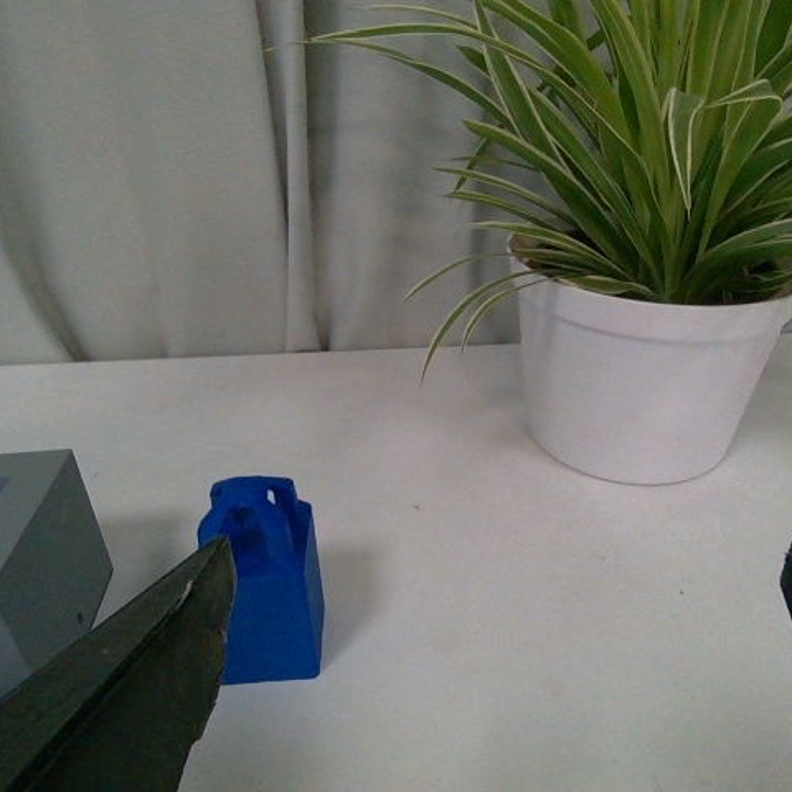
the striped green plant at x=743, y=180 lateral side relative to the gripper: right
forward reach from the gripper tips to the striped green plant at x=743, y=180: 0.263 m
